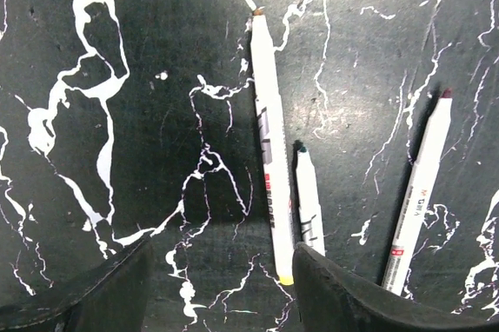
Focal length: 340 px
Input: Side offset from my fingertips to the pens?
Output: right 0.8 inches
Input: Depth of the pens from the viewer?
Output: roughly 5.5 inches
